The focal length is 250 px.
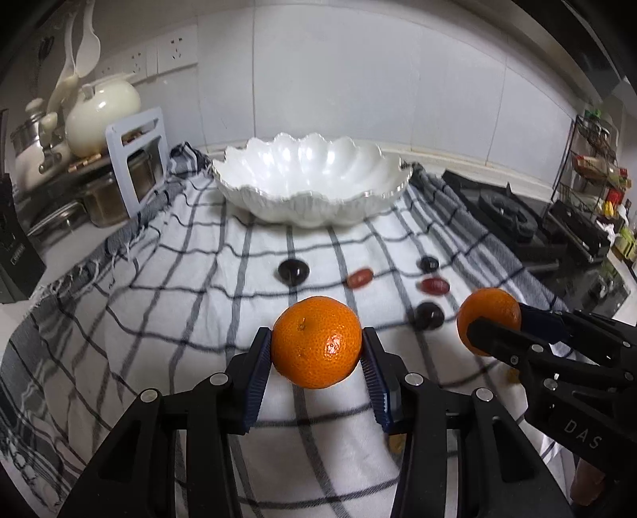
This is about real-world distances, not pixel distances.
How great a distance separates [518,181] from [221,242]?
0.815m

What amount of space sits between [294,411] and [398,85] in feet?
1.818

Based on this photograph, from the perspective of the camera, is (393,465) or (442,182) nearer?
(393,465)

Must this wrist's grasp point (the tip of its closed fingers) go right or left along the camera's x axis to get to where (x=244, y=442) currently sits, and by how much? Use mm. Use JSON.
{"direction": "left", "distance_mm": 47}

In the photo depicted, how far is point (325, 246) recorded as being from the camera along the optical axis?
28.1cm

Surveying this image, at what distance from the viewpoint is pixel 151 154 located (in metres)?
0.341

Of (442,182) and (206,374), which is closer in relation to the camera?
(206,374)

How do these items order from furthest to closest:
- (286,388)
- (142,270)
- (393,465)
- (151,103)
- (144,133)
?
1. (151,103)
2. (144,133)
3. (142,270)
4. (286,388)
5. (393,465)

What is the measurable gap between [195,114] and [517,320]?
559mm

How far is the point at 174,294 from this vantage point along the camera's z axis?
0.218 metres

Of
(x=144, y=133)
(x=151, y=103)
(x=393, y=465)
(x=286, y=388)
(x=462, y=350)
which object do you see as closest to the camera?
(x=393, y=465)

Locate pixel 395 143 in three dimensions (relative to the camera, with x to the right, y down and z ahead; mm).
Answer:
(175, -281, 467)

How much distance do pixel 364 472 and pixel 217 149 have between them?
0.547 m

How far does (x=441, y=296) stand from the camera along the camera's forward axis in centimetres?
22.9

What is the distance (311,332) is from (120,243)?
31.8 centimetres

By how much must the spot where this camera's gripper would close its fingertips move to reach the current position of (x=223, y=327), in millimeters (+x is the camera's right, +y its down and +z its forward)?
(-78, 13, 62)

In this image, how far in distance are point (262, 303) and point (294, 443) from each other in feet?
0.405

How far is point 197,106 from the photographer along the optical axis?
1.175ft

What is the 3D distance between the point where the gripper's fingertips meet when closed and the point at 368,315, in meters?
0.095

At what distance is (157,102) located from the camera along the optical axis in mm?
326

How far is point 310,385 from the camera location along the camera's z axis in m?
0.101

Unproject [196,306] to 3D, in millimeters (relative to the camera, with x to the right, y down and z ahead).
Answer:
(-111, 33, 209)

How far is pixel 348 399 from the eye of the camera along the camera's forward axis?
156mm

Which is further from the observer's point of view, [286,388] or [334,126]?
[334,126]

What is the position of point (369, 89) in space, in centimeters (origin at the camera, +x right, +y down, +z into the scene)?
(10.6, -36.0, 37.9)

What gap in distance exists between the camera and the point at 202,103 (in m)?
0.355

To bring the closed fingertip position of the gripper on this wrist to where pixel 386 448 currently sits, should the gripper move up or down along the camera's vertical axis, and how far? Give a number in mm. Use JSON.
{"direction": "down", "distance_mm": 84}
